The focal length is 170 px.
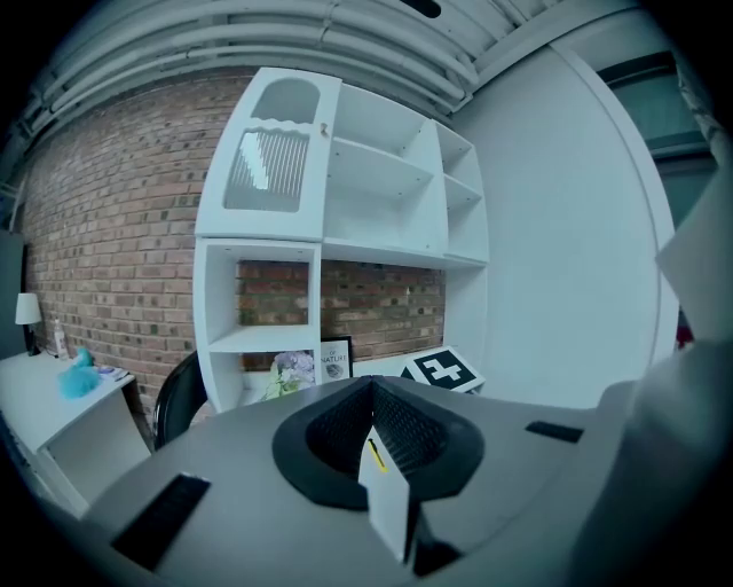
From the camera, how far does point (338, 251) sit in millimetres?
506

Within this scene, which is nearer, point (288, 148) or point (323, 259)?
point (288, 148)

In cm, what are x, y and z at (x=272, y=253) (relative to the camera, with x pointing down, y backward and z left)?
(-10.4, -44.2, 27.0)

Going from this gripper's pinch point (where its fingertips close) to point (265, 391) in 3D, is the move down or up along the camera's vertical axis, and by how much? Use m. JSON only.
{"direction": "down", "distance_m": 0.306}

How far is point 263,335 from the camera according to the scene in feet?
1.43

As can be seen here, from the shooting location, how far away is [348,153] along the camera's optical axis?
1.507ft

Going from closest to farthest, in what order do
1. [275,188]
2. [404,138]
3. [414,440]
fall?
[414,440]
[275,188]
[404,138]

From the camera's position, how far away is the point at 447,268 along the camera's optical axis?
0.83 m

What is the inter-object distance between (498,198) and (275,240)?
0.94m

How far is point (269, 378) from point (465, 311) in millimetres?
839

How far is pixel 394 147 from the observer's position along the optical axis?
2.410 ft

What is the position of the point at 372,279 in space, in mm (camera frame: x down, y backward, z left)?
(-56, -794, -17)

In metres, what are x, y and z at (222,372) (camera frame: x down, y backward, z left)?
(0.217, -0.359, 0.393)

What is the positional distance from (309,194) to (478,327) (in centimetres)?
82.9

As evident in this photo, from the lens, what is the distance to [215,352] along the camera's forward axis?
1.100 ft

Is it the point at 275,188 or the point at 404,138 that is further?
the point at 404,138

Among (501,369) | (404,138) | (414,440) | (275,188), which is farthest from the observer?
(404,138)

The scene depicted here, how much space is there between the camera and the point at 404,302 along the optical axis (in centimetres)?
87.1

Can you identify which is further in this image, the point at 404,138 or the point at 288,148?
the point at 404,138

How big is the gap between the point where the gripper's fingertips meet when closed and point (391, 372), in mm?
723

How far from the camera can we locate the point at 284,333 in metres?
0.48

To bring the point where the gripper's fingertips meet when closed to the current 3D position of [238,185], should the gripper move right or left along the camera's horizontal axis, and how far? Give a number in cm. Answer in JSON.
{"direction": "left", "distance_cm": 31.2}

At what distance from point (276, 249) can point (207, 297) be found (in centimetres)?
20.0

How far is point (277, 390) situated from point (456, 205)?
101.9 centimetres

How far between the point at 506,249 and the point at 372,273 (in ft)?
1.94

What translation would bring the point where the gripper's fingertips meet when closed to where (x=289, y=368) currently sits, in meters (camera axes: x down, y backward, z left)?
(0.136, -0.274, 0.204)

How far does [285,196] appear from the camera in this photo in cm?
35.6
